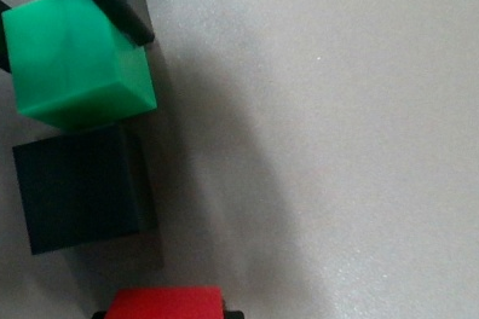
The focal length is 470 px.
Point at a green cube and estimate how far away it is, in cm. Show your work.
Location: (81, 76)
Endpoints: (12, 74), (132, 44)
Span in the image = sqrt((132 - 12)**2 + (74 - 44)**2) = 124 px
True span ~ 3.9 cm
Distance from the camera = focal length * true span / span in the image = 470 * 3.9 / 124 = 14.8 cm
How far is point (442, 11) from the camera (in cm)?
17.2
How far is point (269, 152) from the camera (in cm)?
17.3
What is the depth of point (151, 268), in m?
0.173
